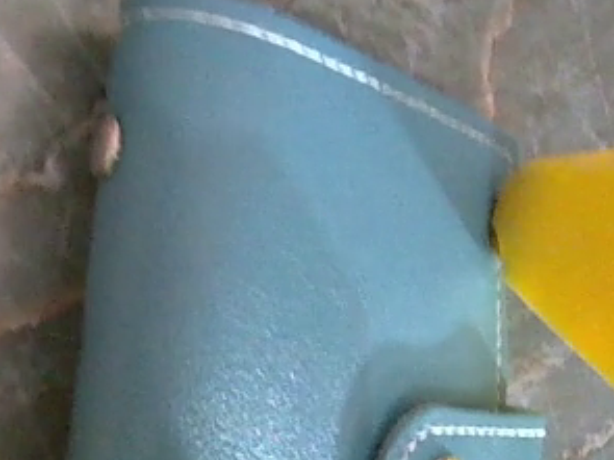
**Question:** what is distance of the teal card holder @ (248,444) to the camera
[A] 4.7 inches [B] 3.3 inches
**Answer:** B

**Question:** Distance, the spot at (194,232) to the teal card holder @ (248,444)?
[A] 0.5 inches [B] 0.9 inches
**Answer:** B

**Question:** Quick check: how far is the spot at (302,446) from the spot at (109,313)?
[A] 2.1 inches [B] 1.1 inches
**Answer:** B

**Question:** What's the distance to the spot at (165,115) from the camera position?
[A] 2.2 inches [B] 3.2 inches
**Answer:** B

**Question:** From where this photo was taken, how far away is the spot at (279,375)?
[A] 1.8 inches [B] 1.0 inches [C] 3.5 inches
**Answer:** C

**Question:** i need the depth for the spot at (302,446)
[A] 2.4 inches [B] 3.6 inches
**Answer:** B

